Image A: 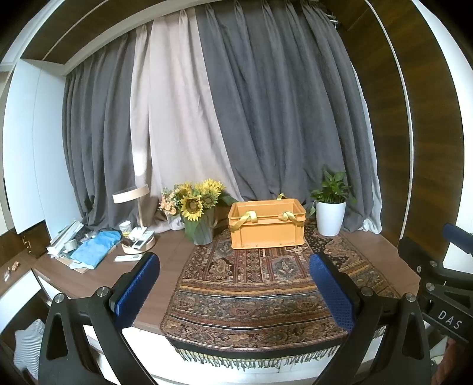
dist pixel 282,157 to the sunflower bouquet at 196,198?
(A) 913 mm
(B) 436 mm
B
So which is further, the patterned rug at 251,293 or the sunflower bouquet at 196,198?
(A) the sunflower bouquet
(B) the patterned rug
A
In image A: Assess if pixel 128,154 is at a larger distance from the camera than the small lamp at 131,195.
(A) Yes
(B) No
A
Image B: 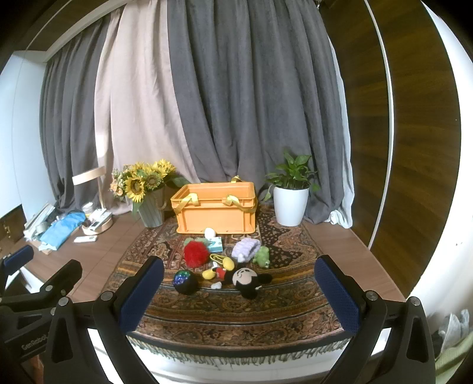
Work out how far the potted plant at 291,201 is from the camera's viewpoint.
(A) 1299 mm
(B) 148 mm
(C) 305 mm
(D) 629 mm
D
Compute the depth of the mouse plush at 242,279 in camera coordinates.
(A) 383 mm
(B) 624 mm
A
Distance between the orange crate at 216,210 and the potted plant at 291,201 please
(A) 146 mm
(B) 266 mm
B
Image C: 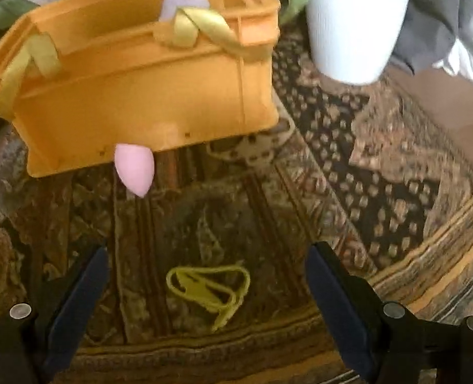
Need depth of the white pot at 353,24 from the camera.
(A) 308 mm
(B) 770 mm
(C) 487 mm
A
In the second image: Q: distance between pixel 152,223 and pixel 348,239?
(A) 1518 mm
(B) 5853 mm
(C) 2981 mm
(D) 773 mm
D
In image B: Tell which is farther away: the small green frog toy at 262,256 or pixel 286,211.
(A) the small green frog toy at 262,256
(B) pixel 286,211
B
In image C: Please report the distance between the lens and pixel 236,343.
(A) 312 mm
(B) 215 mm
B
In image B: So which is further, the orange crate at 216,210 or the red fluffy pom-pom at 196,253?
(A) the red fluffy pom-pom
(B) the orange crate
B
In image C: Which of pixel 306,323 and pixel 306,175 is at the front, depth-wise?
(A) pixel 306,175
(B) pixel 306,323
B
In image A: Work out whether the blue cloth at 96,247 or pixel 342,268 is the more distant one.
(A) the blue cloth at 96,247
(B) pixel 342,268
A
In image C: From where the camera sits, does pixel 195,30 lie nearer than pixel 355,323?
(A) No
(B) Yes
A
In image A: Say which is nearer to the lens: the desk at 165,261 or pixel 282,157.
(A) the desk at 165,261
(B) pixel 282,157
A
